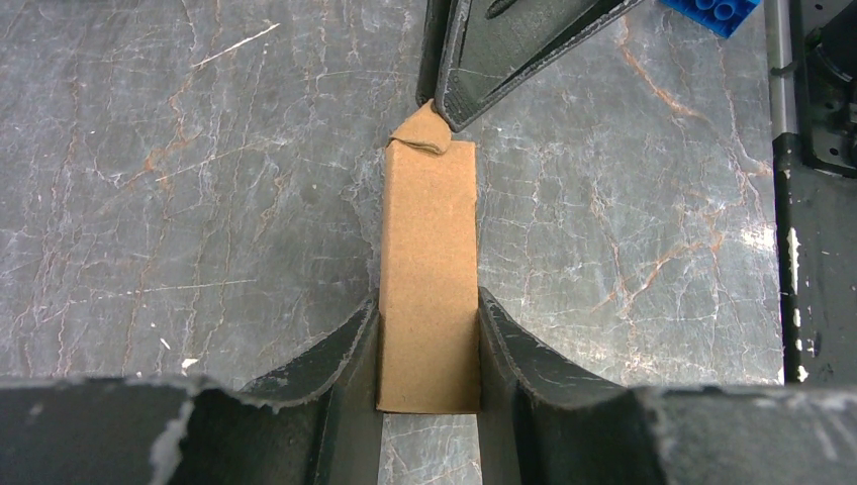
1. How much distance separates the camera from the box near (429, 273)?
(A) 38.3 cm
(B) 68.1 cm
(C) 12.2 cm
(D) 21.6 cm
C
2. What width must the gripper clear to close on the box near (429, 273)?
(A) 2.7 cm
(B) 1.5 cm
(C) 4.9 cm
A
